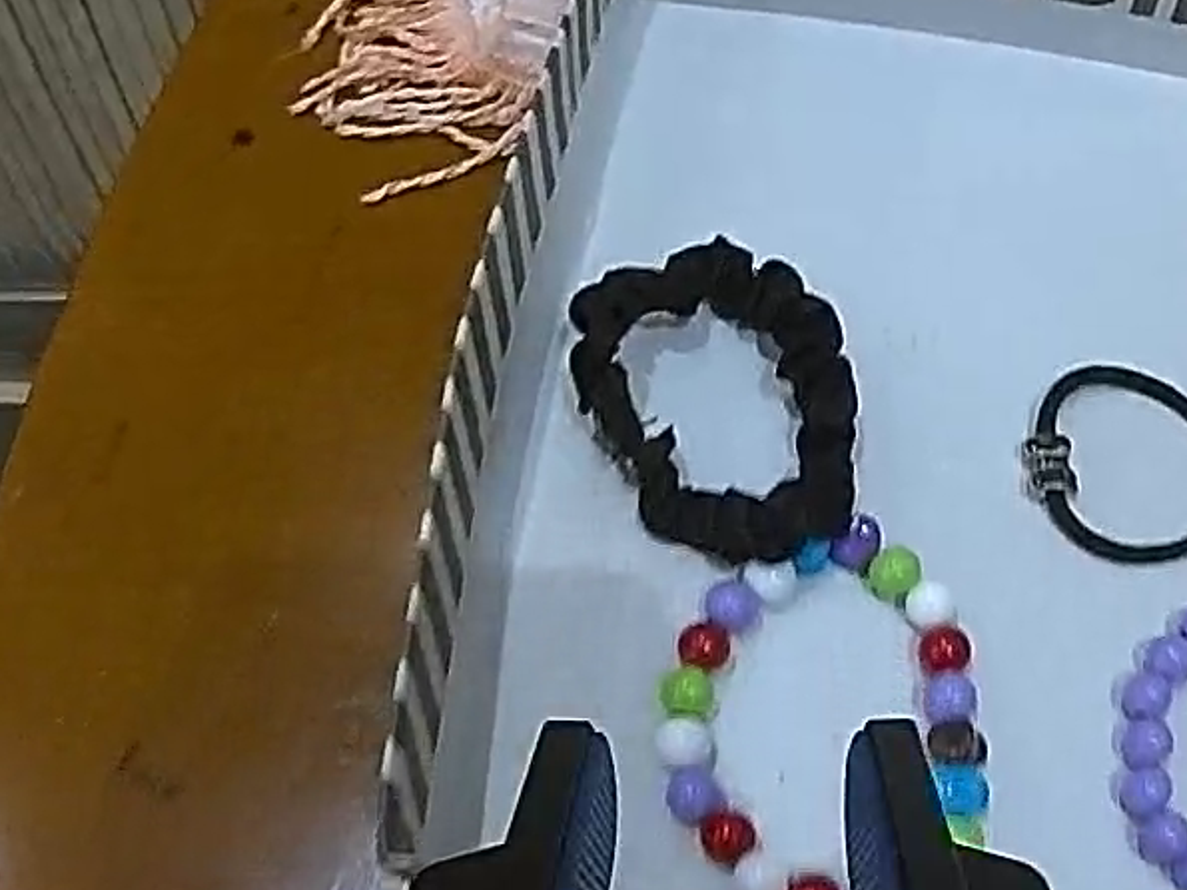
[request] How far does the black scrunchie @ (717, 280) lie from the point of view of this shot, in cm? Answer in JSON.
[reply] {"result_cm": 24.8}
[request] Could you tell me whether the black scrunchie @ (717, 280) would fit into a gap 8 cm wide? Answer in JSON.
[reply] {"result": true}
